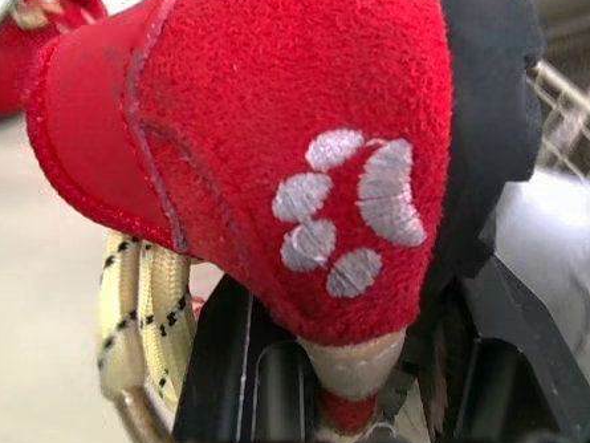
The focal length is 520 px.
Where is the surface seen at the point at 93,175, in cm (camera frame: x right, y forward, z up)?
(-2.6, 6.8, 0.6)

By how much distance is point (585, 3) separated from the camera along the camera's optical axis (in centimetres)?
16.1

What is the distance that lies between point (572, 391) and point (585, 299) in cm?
5.3

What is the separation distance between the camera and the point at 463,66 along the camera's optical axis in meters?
0.057

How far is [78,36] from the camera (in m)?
0.068

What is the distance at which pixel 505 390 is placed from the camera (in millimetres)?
63

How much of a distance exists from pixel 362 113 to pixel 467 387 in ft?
0.125

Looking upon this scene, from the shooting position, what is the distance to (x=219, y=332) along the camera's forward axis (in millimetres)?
70

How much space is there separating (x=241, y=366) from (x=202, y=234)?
0.056ft

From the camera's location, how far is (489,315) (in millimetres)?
65

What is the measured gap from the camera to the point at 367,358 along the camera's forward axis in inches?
2.51

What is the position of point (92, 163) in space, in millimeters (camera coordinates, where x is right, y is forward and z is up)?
(-26, 67, 7)

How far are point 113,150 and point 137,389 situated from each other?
0.030m

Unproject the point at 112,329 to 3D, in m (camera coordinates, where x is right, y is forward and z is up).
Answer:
(-0.025, 0.071, -0.015)

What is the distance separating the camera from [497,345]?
0.205 ft

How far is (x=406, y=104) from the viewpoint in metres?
0.052

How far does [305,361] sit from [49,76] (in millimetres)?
51

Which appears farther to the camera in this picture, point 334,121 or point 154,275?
point 154,275

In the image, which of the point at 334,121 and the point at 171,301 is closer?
the point at 334,121

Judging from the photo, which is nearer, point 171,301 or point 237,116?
point 237,116
